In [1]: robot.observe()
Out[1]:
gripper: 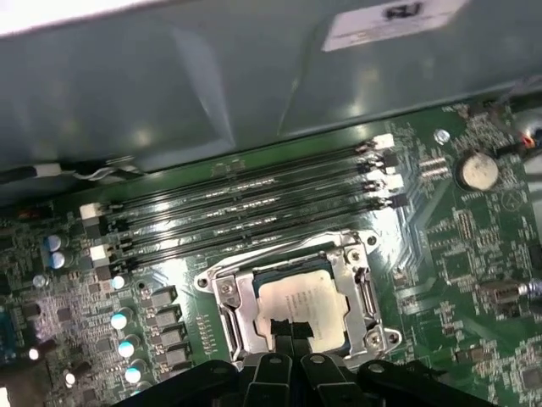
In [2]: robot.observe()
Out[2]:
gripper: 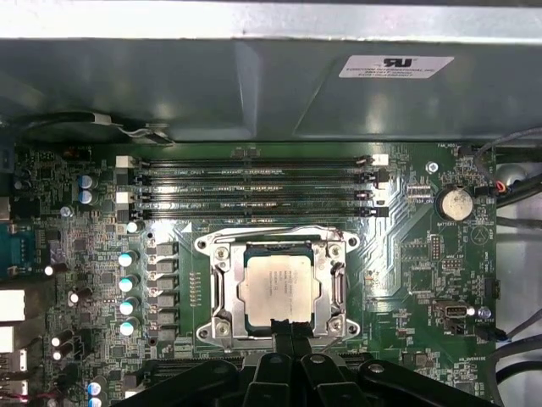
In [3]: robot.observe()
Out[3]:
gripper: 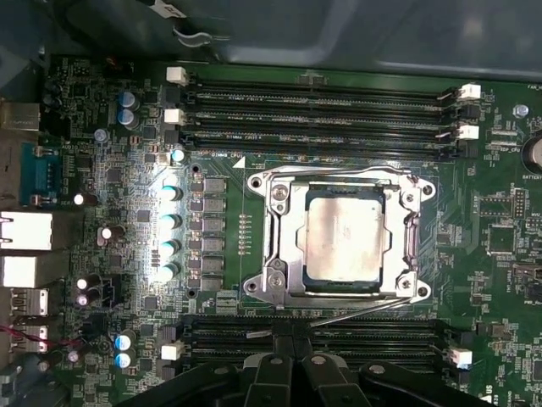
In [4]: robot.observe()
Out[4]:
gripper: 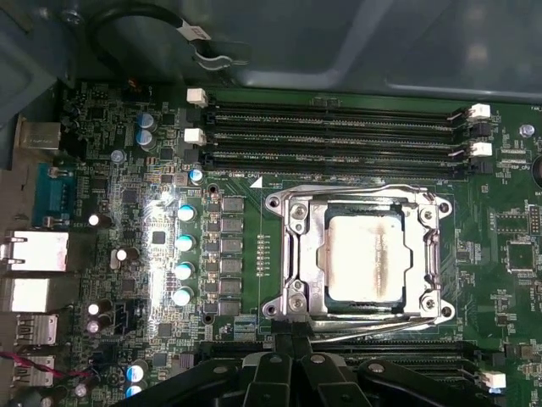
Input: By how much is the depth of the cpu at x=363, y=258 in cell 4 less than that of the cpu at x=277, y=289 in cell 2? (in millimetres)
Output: 32 mm.
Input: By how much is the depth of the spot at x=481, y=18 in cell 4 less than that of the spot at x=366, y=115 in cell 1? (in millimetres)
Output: 44 mm.
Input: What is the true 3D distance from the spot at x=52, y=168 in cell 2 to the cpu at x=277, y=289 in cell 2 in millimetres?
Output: 159 mm.
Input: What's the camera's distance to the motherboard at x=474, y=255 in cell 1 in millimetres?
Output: 190 mm.
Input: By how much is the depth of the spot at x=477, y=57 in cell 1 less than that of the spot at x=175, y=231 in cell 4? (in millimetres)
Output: 59 mm.
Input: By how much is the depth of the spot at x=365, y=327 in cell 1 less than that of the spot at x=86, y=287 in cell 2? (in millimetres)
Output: 28 mm.
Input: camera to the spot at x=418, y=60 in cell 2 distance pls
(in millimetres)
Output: 97 mm.
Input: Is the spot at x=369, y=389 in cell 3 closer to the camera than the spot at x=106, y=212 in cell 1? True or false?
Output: True.
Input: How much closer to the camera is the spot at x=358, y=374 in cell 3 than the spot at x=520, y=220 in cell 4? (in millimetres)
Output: 78 mm.
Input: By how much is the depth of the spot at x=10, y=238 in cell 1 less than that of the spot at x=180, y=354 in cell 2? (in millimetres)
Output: 35 mm.
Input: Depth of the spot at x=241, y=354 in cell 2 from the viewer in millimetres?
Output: 212 mm.
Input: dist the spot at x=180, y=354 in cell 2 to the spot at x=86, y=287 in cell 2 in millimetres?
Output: 72 mm.
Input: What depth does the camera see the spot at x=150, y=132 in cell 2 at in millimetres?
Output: 191 mm.
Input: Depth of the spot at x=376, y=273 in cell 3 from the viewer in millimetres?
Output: 179 mm.
